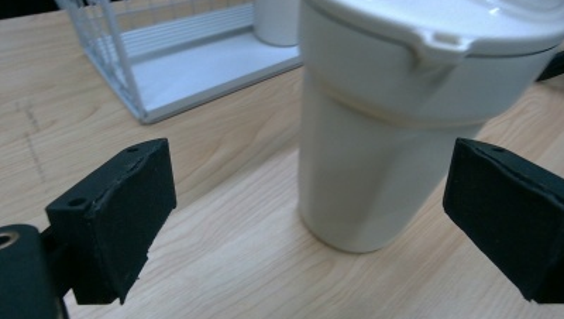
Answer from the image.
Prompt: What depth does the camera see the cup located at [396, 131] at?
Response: 11.7 cm

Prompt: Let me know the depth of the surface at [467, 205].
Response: 7.8 cm

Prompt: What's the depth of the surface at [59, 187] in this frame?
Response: 20.5 cm

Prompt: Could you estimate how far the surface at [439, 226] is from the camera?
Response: 20.5 cm

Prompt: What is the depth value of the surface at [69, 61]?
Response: 31.7 cm

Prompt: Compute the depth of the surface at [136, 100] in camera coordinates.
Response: 23.6 cm

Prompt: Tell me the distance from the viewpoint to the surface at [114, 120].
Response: 25.7 cm

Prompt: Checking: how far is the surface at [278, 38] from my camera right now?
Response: 32.4 cm

